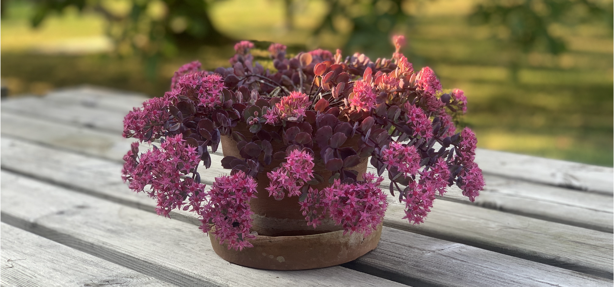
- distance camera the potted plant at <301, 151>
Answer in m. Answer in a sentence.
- The camera sees the potted plant at <301, 151> at a depth of 0.716 m.
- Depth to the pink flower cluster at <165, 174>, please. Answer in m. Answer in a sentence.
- The distance from the camera to the pink flower cluster at <165, 174> is 0.734 m.
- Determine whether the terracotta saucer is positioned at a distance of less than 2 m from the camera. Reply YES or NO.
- YES
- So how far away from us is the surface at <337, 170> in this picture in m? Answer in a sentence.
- The camera is separated from the surface at <337, 170> by 0.731 m.
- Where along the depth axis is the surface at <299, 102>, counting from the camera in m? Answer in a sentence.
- As far as I can tell, the surface at <299, 102> is 0.726 m from the camera.
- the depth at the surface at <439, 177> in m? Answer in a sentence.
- The estimated depth of the surface at <439, 177> from the camera is 0.750 m.
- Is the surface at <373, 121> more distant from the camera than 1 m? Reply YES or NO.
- NO
